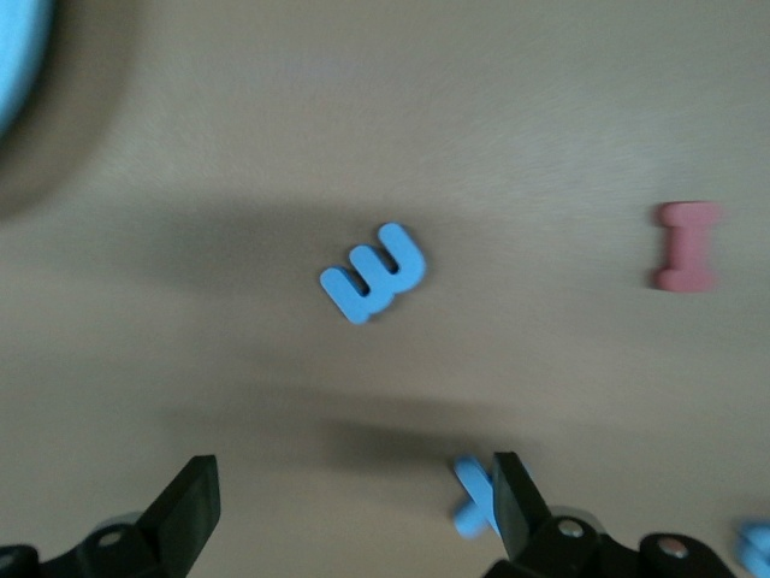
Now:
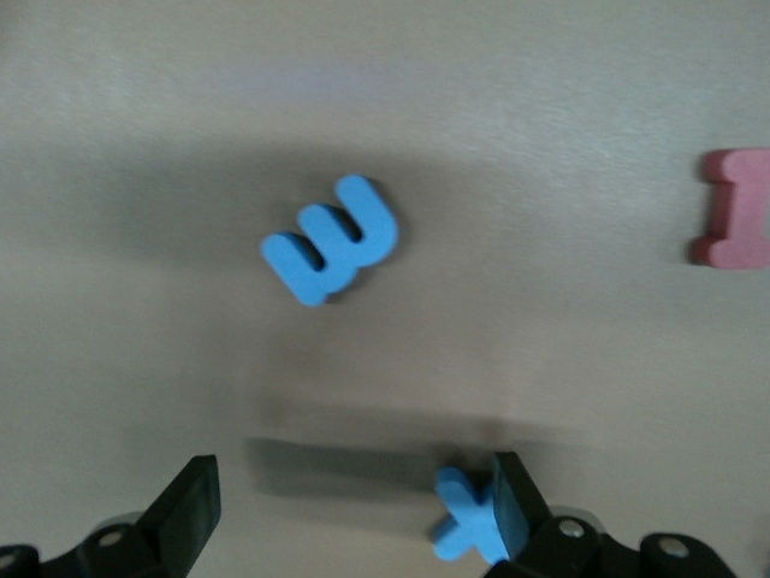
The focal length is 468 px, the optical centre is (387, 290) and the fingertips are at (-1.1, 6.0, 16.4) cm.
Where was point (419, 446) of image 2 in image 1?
[441, 438]
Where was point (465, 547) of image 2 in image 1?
[481, 524]
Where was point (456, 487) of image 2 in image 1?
[472, 471]
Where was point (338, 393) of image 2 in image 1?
[375, 393]
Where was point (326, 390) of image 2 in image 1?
[365, 391]
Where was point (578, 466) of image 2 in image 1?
[571, 456]
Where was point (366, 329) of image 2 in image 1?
[399, 342]
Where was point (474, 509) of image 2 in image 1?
[488, 491]
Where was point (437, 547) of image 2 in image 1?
[458, 523]
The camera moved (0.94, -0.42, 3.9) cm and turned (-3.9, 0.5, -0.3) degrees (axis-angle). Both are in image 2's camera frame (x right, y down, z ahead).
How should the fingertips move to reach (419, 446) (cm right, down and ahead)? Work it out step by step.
Match in image 1: (441, 438)
Lens distortion: small
Without the rotation = (441, 438) rotated by (3.9, -0.5, 0.3) degrees = (435, 404)
Shift in y = 404 - 446 = -42 px
Pixels from centre = 404 - 290 = 114 px
Depth = (focal length · move down - pixels from centre · move ahead) / shift = (468 · (-0.42) - 114 · 3.9) / (-42) = (-196.56 - 444.6) / (-42) = -641.16 / (-42) = 15.3 cm
Right of the camera = (x - centre x) · depth / focal length = (419 - 387) · 15.3 / 468 = 1.0 cm
Down from the camera = (y - centre y) · depth / focal length = (446 - 290) · 15.3 / 468 = 5.1 cm
From the fingertips = (right, down, depth) - fingertips = (1.0, 5.1, 15.3) - (-1.1, 6.0, 16.4) = (2.1, -0.9, -1.1) cm
Would closing now pinch that exact spot? maybe
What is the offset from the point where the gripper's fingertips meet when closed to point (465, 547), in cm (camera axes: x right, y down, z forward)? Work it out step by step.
Match in image 1: (481, 524)
Lens distortion: small
Without the rotation = (481, 524) rotated by (3.9, -0.5, 0.3) degrees = (473, 486)
Shift in y = 486 - 547 = -61 px
Pixels from centre = 486 - 290 = 196 px
Depth = (focal length · move down - pixels from centre · move ahead) / shift = (468 · (-0.42) - 196 · 3.9) / (-61) = (-196.56 - 764.4) / (-61) = -960.96 / (-61) = 15.8 cm
Right of the camera = (x - centre x) · depth / focal length = (465 - 387) · 15.8 / 468 = 2.6 cm
Down from the camera = (y - centre y) · depth / focal length = (547 - 290) · 15.8 / 468 = 8.7 cm
From the fingertips = (right, down, depth) - fingertips = (2.6, 8.7, 15.8) - (-1.1, 6.0, 16.4) = (3.7, 2.7, -0.6) cm
Would closing now pinch that exact spot? no
